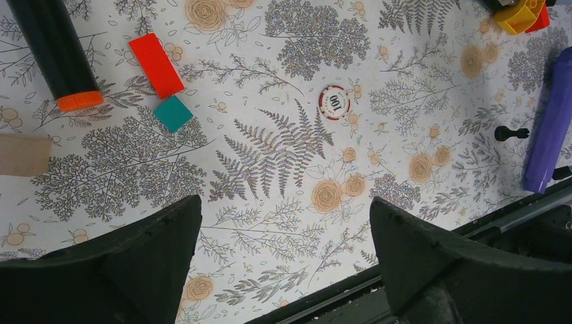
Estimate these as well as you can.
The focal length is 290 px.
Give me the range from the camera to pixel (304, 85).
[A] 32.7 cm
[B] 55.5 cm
[A]
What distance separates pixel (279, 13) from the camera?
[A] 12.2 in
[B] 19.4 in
[A]
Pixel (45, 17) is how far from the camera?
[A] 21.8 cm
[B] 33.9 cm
[A]
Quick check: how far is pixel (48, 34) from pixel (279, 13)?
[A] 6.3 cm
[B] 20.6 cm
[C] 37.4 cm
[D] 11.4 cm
[B]
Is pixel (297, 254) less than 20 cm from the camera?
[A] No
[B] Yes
[A]
